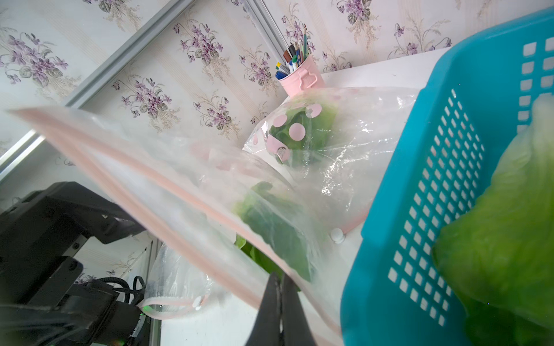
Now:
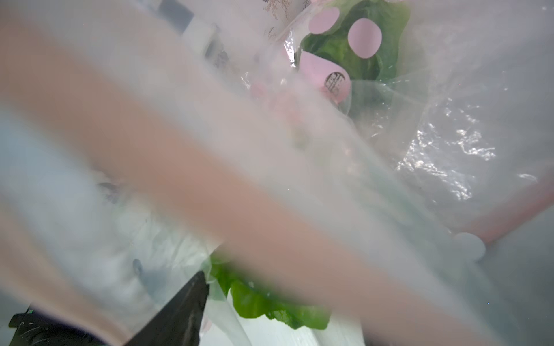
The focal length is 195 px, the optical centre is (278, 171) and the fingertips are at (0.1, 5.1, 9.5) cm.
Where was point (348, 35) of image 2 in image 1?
[289, 130]
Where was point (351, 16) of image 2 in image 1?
[295, 118]
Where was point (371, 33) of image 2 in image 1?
[300, 130]
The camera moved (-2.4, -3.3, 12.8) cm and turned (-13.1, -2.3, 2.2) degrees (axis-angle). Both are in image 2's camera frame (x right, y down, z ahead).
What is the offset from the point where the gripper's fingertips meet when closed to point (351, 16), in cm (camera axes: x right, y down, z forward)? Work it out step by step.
Match in image 1: (295, 118)
Lens distortion: small
With the camera's turn undone = (295, 118) rotated by (13.1, 2.3, -2.2) degrees = (302, 65)
Disparity in x = 302 - 351 = -49 px
Pixels from centre = 302 - 278 = 24 px
Depth = (focal length * move right - pixels from centre * move ahead) / disparity = (195 * (-2.4) - 24 * 12.8) / (-49) = (-468 - 307.2) / (-49) = -775.2 / (-49) = 15.8 cm
Right of the camera: about 5.9 cm
Down from the camera: about -11.8 cm
Offset = (right, down, depth) - fingertips = (5.9, -11.8, 15.8) - (0.1, 5.1, 9.5) = (5.8, -16.9, 6.3) cm
Between the fingers? no
